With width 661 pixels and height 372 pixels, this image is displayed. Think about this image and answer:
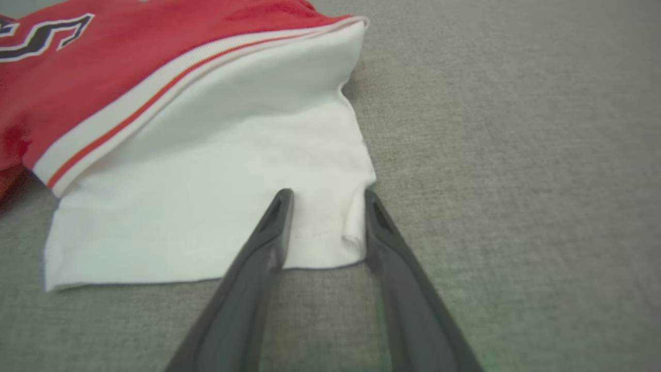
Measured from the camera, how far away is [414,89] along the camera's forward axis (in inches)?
5.16

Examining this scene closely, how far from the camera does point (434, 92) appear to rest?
0.421 ft

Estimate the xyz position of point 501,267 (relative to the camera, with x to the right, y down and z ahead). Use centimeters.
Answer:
(5.7, 2.8, 8.3)

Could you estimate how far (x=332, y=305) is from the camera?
0.082 metres

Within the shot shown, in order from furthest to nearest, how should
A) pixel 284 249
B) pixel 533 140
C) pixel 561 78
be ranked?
pixel 561 78 > pixel 533 140 > pixel 284 249

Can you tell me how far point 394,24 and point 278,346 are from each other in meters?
0.200

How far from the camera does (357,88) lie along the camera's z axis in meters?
0.135

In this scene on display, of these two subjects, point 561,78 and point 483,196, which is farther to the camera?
point 561,78

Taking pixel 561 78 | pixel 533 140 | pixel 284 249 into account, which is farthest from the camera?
pixel 561 78

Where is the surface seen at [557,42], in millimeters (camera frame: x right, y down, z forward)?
(140, -87, 147)

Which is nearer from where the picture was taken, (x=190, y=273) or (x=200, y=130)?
(x=190, y=273)

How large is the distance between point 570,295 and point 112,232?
0.540 feet

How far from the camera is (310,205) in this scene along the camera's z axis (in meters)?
0.101

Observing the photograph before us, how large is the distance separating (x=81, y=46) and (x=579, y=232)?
23.2cm

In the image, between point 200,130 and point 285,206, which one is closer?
point 285,206

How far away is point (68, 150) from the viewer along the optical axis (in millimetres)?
99

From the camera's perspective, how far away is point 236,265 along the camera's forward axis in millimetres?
73

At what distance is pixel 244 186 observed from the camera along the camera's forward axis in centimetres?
10.7

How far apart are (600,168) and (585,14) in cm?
15.7

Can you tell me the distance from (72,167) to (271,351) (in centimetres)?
10.8

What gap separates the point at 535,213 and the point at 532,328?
39mm

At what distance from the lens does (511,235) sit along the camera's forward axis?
0.285 feet

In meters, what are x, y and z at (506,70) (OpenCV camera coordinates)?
(0.097, -0.062, 0.135)
